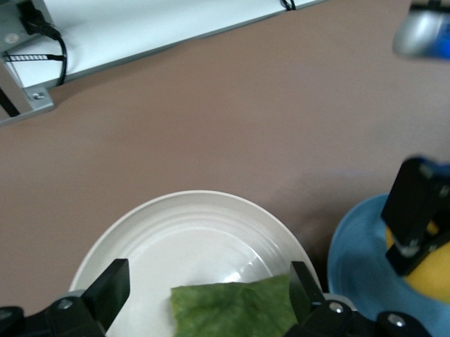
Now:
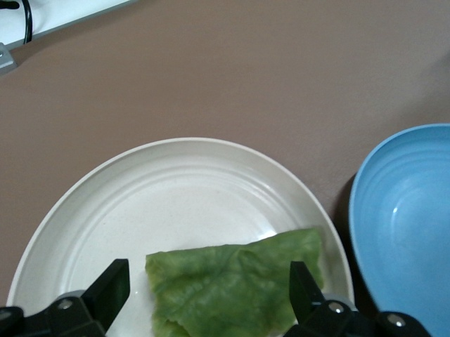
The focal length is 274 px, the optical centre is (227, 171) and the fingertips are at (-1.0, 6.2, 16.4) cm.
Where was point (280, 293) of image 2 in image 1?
[272, 324]
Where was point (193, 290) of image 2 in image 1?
[206, 319]
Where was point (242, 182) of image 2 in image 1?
[246, 229]
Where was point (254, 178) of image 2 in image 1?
[255, 227]
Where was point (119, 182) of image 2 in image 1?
[146, 223]
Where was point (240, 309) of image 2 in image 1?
[242, 335]
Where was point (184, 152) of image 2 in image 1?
[200, 201]
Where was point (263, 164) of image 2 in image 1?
[263, 217]
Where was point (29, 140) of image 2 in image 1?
[67, 178]
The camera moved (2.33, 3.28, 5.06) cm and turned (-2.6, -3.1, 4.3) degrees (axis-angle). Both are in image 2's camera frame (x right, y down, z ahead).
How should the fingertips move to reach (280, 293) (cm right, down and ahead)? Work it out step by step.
Same point in image 1: (272, 324)
Lens distortion: small
Corrected for the turn = (272, 324) rotated by (2.6, 3.1, -4.3) degrees = (297, 305)
Shift in x = 297 − 280 = 17 px
Pixels from centre = 297 − 227 = 70 px
Depth = (focal length × move right − pixels from centre × move ahead) / shift = (274 × 2.33 − 70 × 5.06) / 17 = (638.42 − 354.2) / 17 = 284.22 / 17 = 16.7 cm
Right of the camera = (x − centre x) × depth / focal length = (280 − 227) × 16.7 / 274 = 3.2 cm
Down from the camera = (y − centre y) × depth / focal length = (293 − 171) × 16.7 / 274 = 7.4 cm
Offset = (right, down, depth) − fingertips = (3.2, 7.4, 16.7) − (-1.0, 6.2, 16.4) = (4.2, 1.2, 0.3) cm
Is that point where the fingertips would close? maybe
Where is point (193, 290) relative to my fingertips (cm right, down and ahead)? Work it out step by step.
Same point in image 1: (206, 319)
Lens distortion: small
Corrected for the turn = (206, 319) rotated by (2.6, 3.1, -4.3) degrees = (232, 304)
Shift in x = 232 − 193 = 39 px
Pixels from centre = 232 − 227 = 5 px
Depth = (focal length × move right − pixels from centre × move ahead) / shift = (274 × 2.33 − 5 × 5.06) / 39 = (638.42 − 25.3) / 39 = 613.12 / 39 = 15.7 cm
Right of the camera = (x − centre x) × depth / focal length = (193 − 227) × 15.7 / 274 = -1.9 cm
Down from the camera = (y − centre y) × depth / focal length = (290 − 171) × 15.7 / 274 = 6.8 cm
Offset = (right, down, depth) − fingertips = (-1.9, 6.8, 15.7) − (-1.0, 6.2, 16.4) = (-0.9, 0.6, -0.7) cm
Is that point where the fingertips would close? yes
